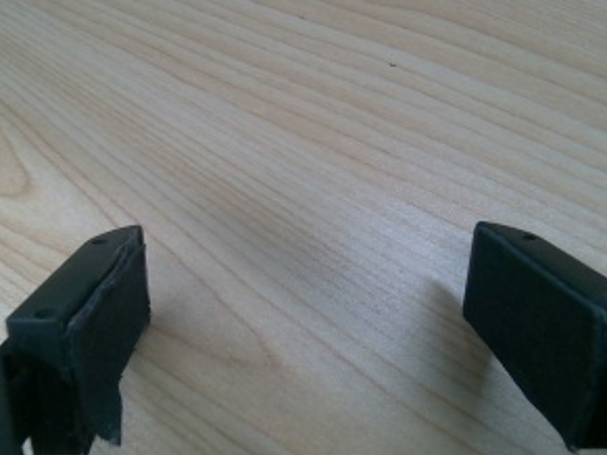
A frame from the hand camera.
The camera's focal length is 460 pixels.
The camera is separated from pixel (x=124, y=11) by 15.7 centimetres.
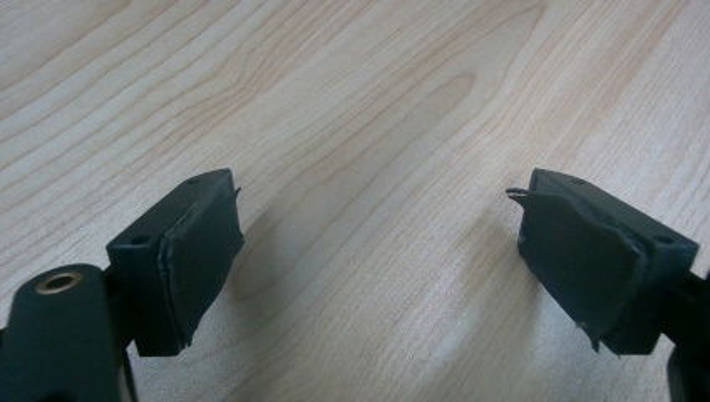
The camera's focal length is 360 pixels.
The camera is separated from pixel (x=327, y=267) by 10.1 centimetres.
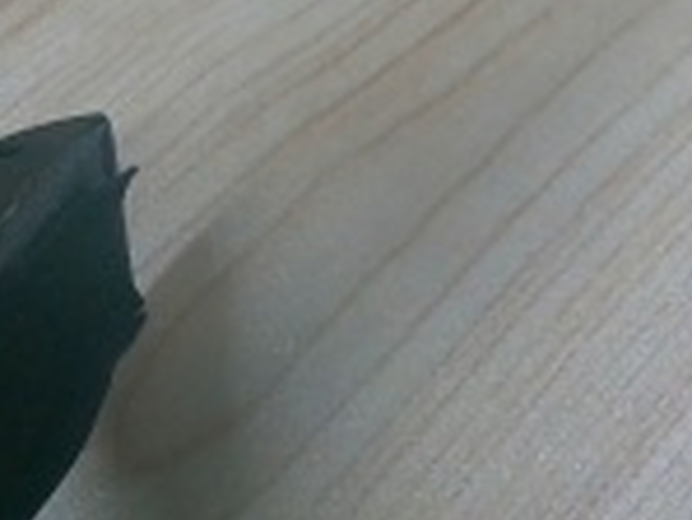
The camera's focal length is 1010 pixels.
The camera is separated from pixel (x=429, y=290) by 10.5 centimetres.
